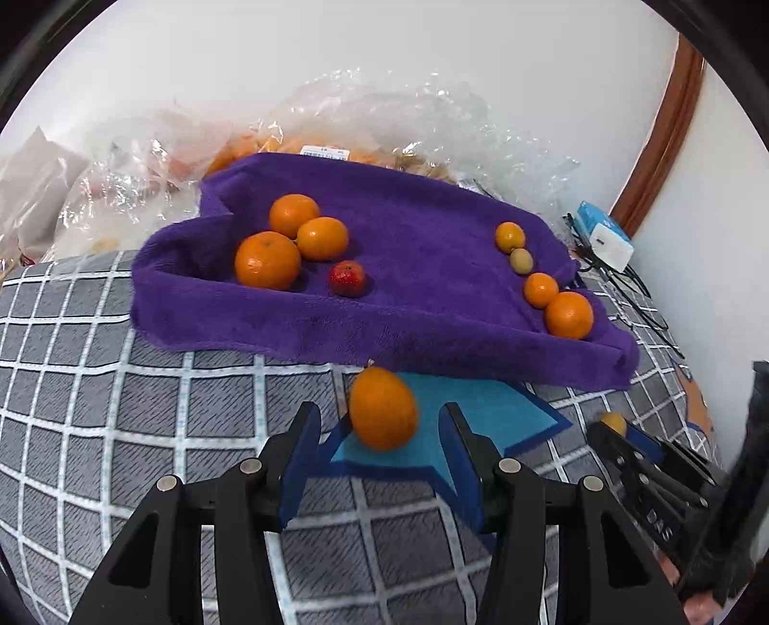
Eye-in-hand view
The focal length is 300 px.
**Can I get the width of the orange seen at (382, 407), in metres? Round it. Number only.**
0.04

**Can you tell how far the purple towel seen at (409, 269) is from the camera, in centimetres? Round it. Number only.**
22

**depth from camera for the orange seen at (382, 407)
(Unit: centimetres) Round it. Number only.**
12

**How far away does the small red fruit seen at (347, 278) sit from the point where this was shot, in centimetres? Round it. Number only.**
18

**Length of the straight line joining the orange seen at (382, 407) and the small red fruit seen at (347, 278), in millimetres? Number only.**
86

